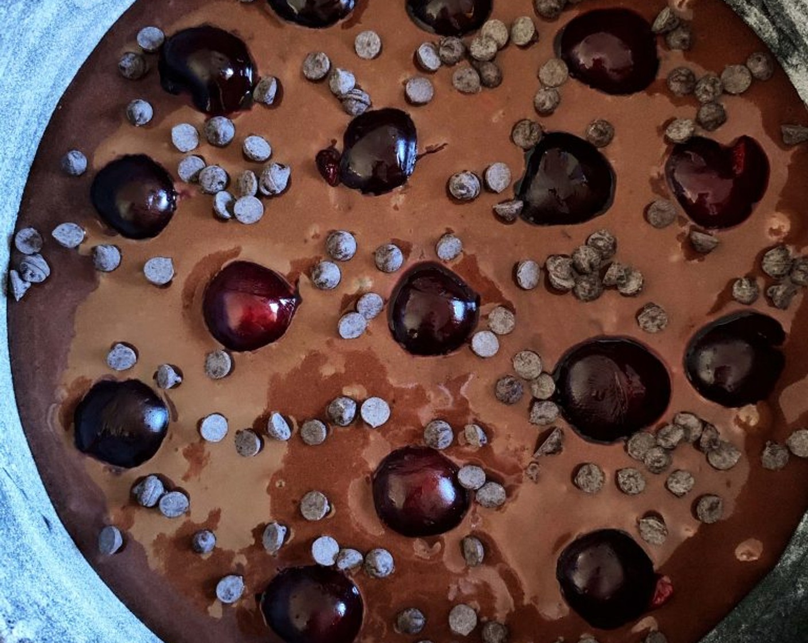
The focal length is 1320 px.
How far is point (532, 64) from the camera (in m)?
0.297
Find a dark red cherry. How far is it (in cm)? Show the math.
Pixel: (612, 388)
Endpoints: (556, 387), (669, 388)
Size in pixels = sqrt((669 - 556)^2 + (388 - 387)^2) = 113 px
Physical size ≈ 2.5 cm
Distance = focal length * physical size / size in pixels = 1320 * 2.5 / 113 = 29.2 cm
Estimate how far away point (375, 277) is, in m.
0.297
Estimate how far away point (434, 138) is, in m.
0.296
